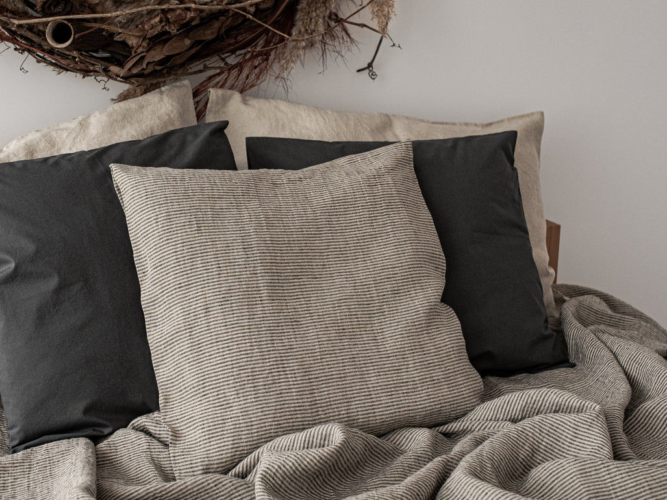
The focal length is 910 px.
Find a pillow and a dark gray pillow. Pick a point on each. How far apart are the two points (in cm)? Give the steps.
Pillow: pixel (293, 302), depth ≈ 132.1 cm
Dark gray pillow: pixel (62, 279), depth ≈ 134.5 cm
Gap in the image plane ≈ 34.3 cm
Depth gap = 134.5 - 132.1 = 2.4 cm
Total distance = √(gap in the image plane² + depth gap²) = √(34.3² + 2.4²) = 34.4 cm
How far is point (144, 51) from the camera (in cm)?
169.6
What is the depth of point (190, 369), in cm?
127.3
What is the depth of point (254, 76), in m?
1.895
